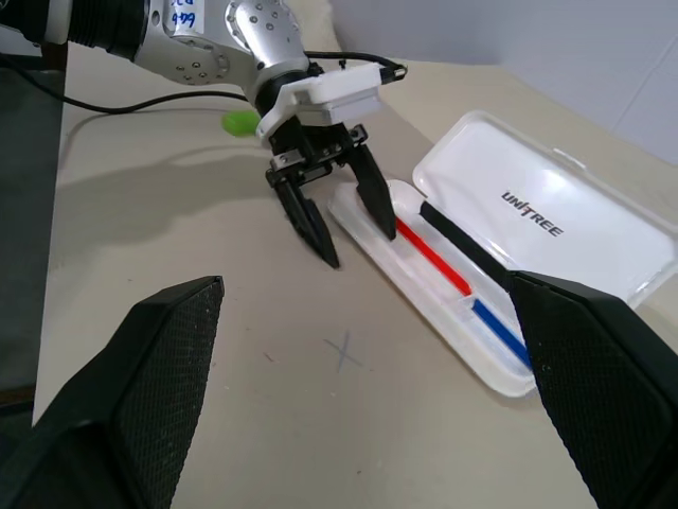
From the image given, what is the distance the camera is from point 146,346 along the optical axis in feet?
0.21

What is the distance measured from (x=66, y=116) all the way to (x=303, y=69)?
23.4 centimetres

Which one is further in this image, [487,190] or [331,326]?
[487,190]

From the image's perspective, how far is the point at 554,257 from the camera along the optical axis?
0.30 metres

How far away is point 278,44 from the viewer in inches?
11.43

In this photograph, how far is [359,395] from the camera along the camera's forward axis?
0.738ft

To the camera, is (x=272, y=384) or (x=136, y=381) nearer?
(x=136, y=381)

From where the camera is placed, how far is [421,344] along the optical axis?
0.850 ft

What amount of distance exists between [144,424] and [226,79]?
291 millimetres

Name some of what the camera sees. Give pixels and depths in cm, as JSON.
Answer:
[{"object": "green marker", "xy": [238, 121], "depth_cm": 41.1}]

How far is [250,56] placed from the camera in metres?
0.29

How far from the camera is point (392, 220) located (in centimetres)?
32.4

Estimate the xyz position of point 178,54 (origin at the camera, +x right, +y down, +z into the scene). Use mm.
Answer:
(-103, -133, 277)

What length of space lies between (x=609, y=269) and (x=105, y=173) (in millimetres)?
380

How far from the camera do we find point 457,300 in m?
0.28

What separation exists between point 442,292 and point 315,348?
9.6cm

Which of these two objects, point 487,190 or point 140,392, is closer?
point 140,392

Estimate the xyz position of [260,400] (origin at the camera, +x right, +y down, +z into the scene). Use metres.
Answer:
(-0.037, 0.074, 0.212)
